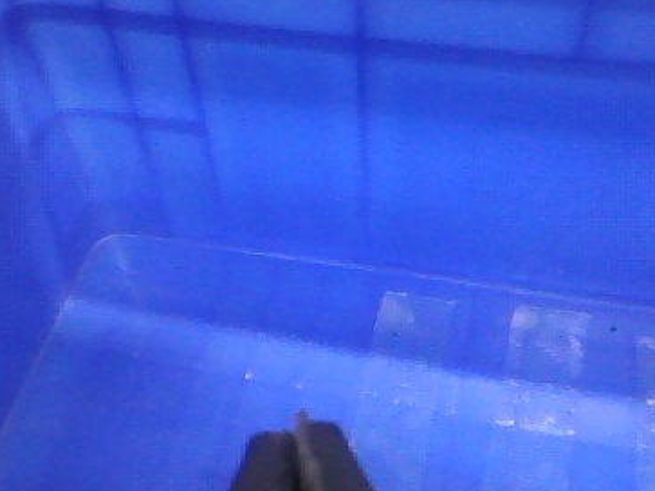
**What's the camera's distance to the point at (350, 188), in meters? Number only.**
0.334

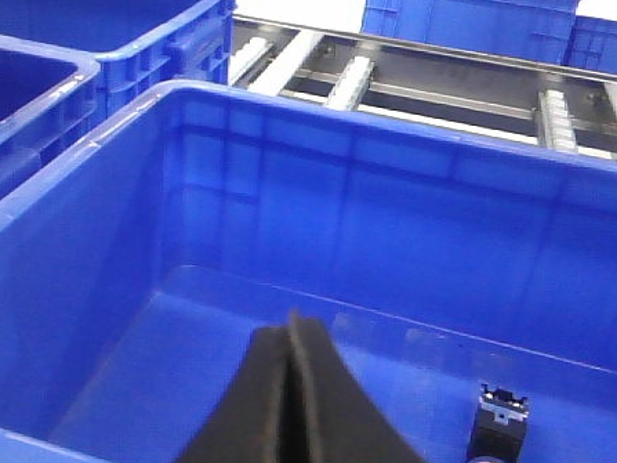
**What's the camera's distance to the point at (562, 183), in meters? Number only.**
0.420

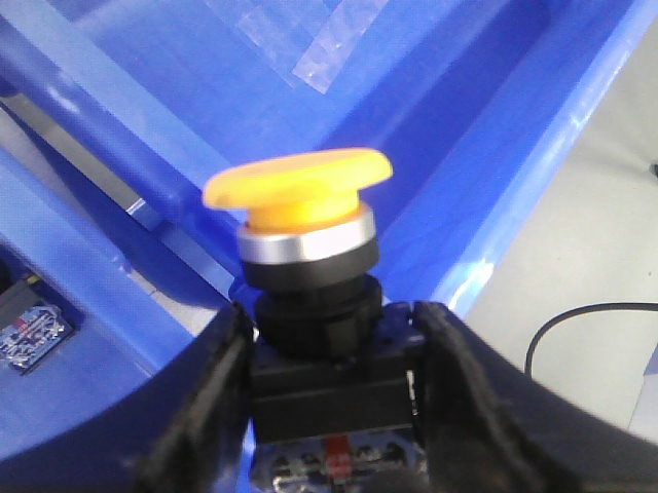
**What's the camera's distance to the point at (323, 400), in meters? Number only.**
0.108

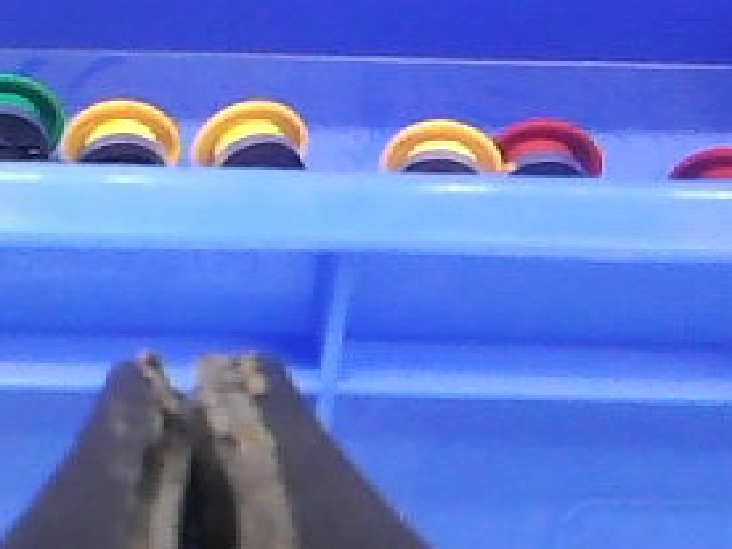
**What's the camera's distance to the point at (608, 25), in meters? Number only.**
0.503

